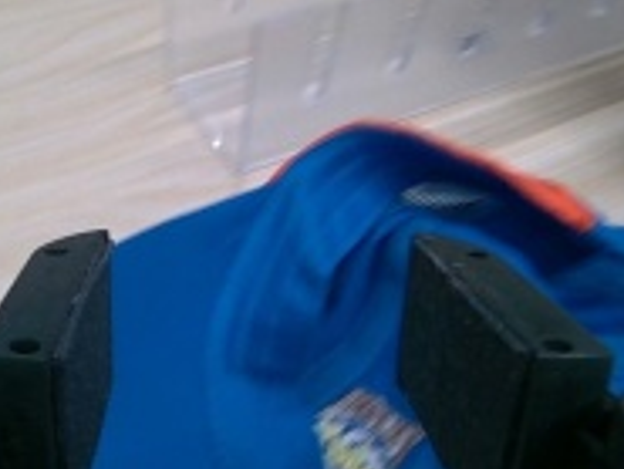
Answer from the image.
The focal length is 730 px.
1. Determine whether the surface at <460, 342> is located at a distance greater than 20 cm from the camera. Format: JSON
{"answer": false}
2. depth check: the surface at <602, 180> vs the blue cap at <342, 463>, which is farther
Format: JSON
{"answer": "surface at <602, 180>"}
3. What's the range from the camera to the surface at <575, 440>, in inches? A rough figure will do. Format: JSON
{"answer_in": 3}
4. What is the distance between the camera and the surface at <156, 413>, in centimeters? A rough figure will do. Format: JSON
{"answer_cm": 20}
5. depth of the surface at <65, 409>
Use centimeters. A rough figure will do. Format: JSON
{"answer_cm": 7}
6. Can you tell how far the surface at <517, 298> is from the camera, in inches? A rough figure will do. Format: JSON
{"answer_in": 4}
